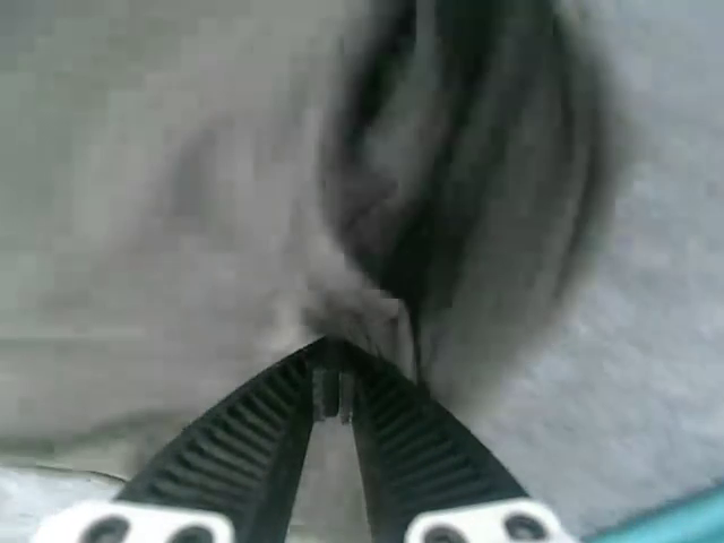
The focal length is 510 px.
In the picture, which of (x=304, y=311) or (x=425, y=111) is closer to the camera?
(x=425, y=111)

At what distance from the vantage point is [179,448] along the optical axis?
0.294 ft

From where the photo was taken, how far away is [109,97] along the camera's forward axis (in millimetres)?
119

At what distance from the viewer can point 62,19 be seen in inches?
4.34

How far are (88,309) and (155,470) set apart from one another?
7.7 cm

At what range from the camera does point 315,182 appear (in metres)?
0.124

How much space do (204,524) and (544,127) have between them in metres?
0.104

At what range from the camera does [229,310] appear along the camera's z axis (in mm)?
143

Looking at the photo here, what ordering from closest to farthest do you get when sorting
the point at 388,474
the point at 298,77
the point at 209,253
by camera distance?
the point at 388,474
the point at 298,77
the point at 209,253

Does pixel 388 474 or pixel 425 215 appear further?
pixel 425 215

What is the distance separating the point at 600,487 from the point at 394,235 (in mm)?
116

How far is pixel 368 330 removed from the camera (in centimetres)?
14.1

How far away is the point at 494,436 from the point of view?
0.164 m

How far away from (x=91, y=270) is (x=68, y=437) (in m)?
0.061

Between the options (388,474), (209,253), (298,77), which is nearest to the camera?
(388,474)

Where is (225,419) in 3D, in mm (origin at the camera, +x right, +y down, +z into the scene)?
(-29, 28, 99)

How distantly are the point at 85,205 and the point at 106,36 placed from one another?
42 mm

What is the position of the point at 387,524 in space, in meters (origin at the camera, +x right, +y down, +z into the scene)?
(0.002, 0.040, 0.080)

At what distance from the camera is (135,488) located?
0.262ft

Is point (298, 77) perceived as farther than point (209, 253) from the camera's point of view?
No

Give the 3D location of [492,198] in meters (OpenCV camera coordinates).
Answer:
(0.029, -0.018, 0.125)

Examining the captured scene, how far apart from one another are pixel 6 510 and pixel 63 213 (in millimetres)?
134

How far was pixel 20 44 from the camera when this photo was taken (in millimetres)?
112
